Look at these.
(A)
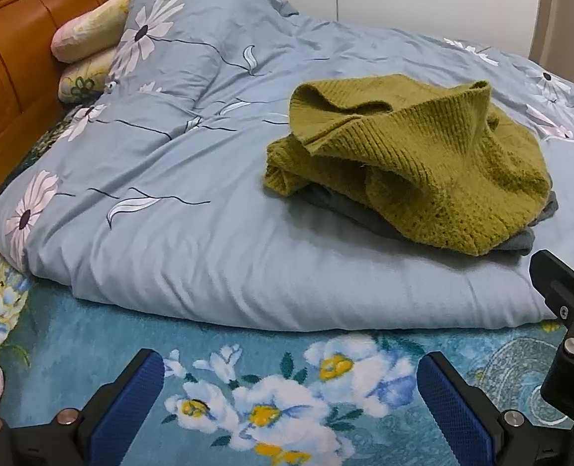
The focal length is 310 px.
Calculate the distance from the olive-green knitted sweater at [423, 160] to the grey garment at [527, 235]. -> 0.142 m.
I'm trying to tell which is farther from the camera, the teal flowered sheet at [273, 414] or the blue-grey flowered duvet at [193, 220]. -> The blue-grey flowered duvet.
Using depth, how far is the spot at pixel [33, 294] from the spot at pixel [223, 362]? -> 0.329 m.
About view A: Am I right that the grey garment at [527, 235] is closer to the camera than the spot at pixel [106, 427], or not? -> Nope.
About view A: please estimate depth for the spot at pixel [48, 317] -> 0.306 m.
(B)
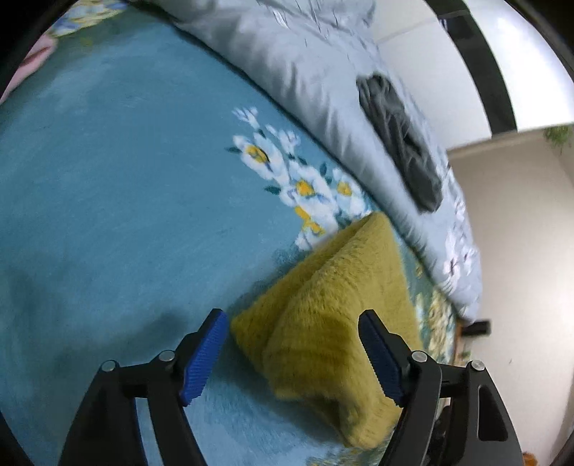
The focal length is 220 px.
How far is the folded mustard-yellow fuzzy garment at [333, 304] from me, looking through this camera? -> 0.131 m.
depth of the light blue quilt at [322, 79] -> 0.220 m.
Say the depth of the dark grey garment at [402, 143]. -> 0.304 m.
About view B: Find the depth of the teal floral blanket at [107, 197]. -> 0.110 m.
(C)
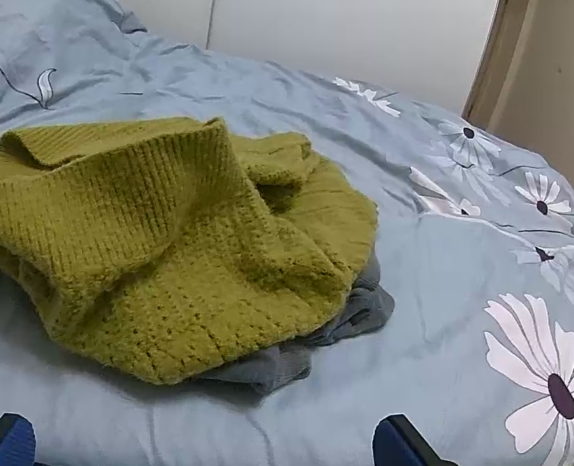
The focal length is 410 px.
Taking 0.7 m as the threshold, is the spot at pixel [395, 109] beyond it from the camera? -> Yep.
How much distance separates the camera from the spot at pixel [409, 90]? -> 1.507 m.
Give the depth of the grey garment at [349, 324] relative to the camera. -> 0.310 m.
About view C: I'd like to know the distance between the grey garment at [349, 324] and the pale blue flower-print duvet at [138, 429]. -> 0.177 m.
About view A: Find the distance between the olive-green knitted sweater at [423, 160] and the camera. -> 0.213 m.
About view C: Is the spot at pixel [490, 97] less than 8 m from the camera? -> Yep.
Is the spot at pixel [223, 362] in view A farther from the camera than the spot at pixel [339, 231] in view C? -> Nope.
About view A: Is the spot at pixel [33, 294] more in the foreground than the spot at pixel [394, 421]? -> Nope.
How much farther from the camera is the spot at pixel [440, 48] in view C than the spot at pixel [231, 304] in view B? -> 1.247 m.
